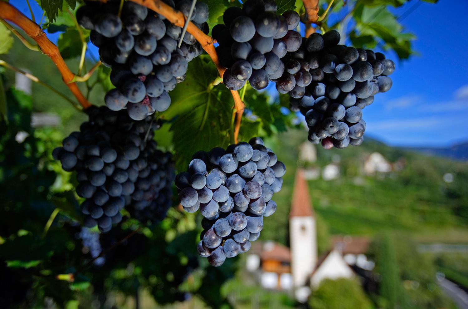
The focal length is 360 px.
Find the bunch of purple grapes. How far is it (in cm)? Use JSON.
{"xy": [231, 195], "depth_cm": 44.7}
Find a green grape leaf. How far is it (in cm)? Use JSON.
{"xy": [199, 112], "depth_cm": 47.5}
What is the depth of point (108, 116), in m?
0.473
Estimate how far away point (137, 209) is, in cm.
48.3
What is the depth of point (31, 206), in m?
0.544
